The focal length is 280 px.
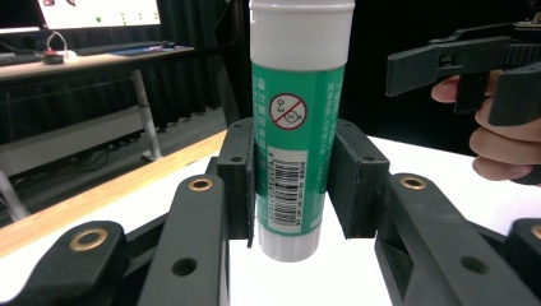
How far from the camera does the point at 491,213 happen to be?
12.74 inches

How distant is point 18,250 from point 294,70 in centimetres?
39.0

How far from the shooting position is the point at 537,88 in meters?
0.109

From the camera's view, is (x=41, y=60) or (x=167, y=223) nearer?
(x=167, y=223)

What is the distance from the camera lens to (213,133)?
2221 mm

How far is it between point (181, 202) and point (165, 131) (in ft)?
7.910

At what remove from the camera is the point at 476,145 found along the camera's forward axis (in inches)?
8.33

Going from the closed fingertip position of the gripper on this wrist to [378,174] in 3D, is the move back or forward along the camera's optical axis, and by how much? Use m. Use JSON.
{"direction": "back", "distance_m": 0.028}

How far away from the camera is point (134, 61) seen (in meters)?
1.093

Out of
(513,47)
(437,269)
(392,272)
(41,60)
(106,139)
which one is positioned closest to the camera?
(437,269)

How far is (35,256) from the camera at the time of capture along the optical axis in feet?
0.972

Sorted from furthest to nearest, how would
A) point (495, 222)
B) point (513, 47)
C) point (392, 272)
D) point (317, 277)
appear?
point (495, 222) > point (317, 277) > point (513, 47) > point (392, 272)

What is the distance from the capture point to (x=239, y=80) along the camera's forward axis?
149.7cm

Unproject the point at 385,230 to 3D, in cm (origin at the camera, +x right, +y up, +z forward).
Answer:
(3.2, -2.1, 7.7)

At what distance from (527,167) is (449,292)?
21.9cm

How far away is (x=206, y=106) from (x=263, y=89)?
267.7 centimetres

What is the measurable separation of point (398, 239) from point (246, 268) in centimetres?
22.5

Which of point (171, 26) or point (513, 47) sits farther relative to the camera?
point (171, 26)

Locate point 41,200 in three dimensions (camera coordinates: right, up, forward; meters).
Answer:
(-1.258, -0.260, 1.511)

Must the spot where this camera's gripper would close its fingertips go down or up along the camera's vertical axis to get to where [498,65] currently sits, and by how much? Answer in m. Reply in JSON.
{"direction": "up", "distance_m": 0.051}

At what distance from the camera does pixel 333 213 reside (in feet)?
1.115

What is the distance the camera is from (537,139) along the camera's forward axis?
0.182m

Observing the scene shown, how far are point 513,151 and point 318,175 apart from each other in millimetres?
182

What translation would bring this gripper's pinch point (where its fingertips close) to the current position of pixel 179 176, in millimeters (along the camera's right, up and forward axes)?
(-147, -41, 325)

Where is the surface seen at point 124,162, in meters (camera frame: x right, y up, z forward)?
(-0.993, -0.061, 1.879)

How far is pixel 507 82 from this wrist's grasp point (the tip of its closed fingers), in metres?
0.094

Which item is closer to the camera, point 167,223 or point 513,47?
point 167,223
